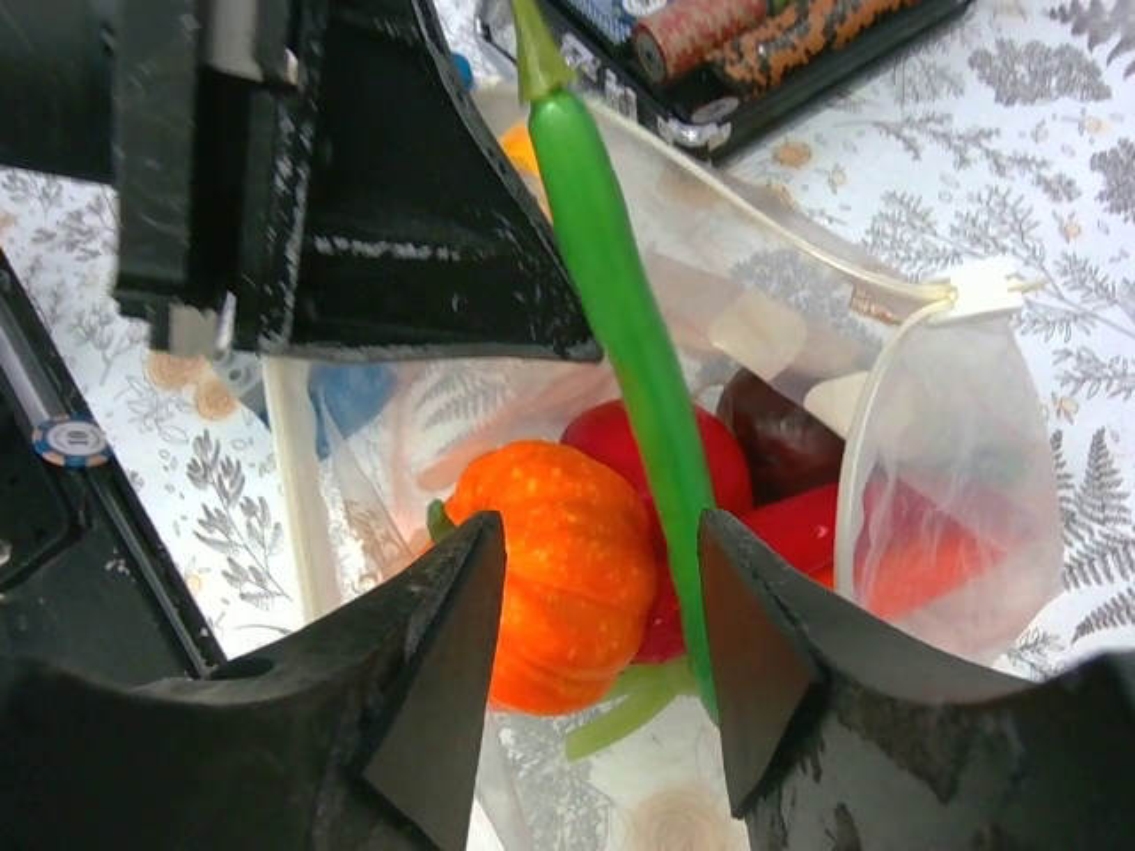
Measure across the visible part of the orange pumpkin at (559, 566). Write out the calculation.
Real size ≈ 7.5 cm
Edges: (530, 442), (592, 704)
Size in the image = √((592 − 530)² + (704 − 442)²) = 269 px
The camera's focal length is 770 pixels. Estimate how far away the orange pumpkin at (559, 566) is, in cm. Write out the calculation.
Depth = focal length × real size / size in the image = 770 × 7.5 / 269 = 21.5 cm
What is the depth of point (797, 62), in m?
0.406
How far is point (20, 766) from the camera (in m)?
0.033
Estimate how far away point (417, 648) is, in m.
0.086
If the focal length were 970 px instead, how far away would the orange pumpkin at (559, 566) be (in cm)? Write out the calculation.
Depth = focal length × real size / size in the image = 970 × 7.5 / 269 = 27.0 cm
